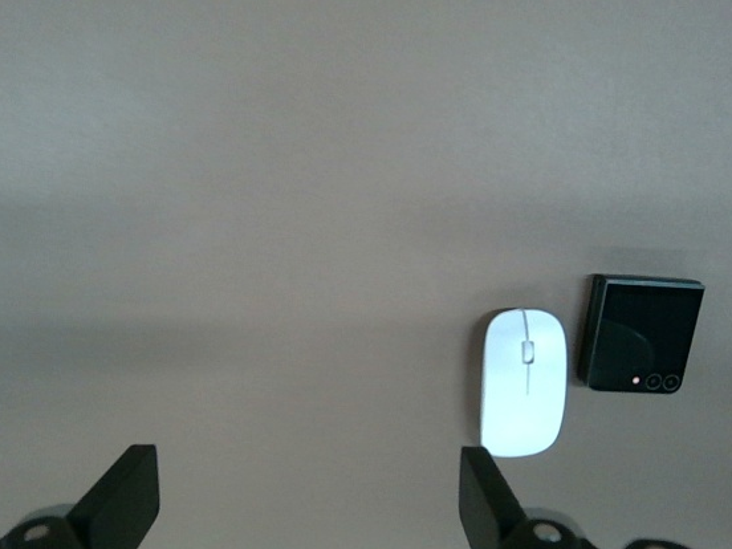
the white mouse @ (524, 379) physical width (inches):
2.3
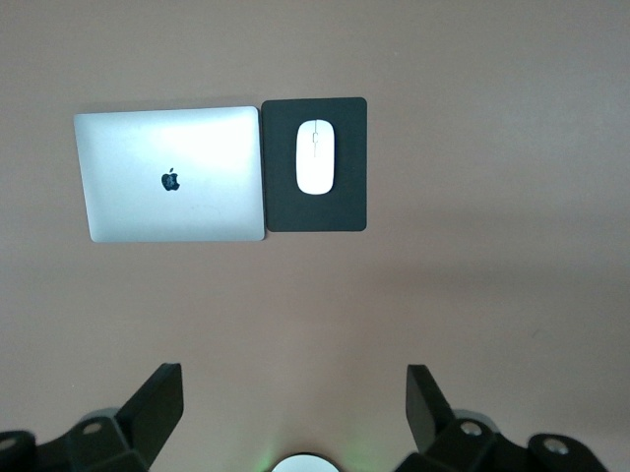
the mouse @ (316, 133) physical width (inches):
2.4
